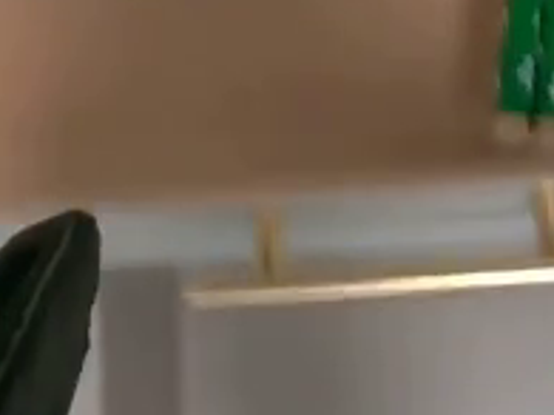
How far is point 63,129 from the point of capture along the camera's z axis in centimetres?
22.7

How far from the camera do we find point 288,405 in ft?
2.004

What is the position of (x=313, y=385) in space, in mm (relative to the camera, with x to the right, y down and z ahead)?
(26, 118, 611)

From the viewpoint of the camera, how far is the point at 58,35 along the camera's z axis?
0.232 m

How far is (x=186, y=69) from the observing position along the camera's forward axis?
8.86 inches

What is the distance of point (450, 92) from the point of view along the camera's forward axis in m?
0.212

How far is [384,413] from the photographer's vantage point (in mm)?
601

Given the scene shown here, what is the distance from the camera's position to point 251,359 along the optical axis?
2.016ft

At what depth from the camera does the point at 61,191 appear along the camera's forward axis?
0.224 m

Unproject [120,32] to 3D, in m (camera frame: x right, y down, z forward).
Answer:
(-0.036, -0.041, 0.230)

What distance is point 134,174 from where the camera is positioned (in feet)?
0.728

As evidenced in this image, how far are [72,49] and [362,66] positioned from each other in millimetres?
70

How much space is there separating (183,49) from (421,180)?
0.213 feet

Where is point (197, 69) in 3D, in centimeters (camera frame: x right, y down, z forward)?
(-1.8, -3.2, 22.4)
